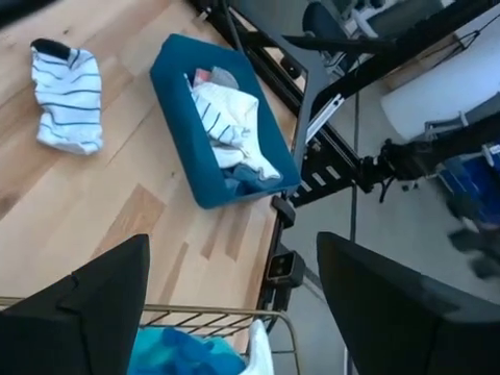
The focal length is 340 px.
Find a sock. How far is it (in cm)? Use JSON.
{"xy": [66, 72], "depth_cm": 39.9}
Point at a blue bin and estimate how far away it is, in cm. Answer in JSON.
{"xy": [186, 55], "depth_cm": 51.7}
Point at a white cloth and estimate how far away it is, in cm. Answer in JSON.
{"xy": [226, 105], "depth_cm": 50.8}
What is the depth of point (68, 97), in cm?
37.6
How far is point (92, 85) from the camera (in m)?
0.395
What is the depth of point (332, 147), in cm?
81.7
